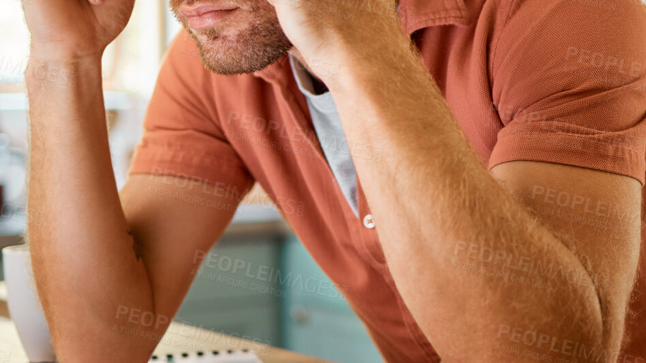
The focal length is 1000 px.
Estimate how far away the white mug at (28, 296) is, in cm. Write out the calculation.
Edge pixels: (10, 245), (40, 362)
Real span ≈ 14.7 cm
Span in the image = √((40 - 10)² + (362 - 245)²) = 121 px
Distance = focal length × real span / span in the image = 1000 × 14.7 / 121 = 121.5 cm
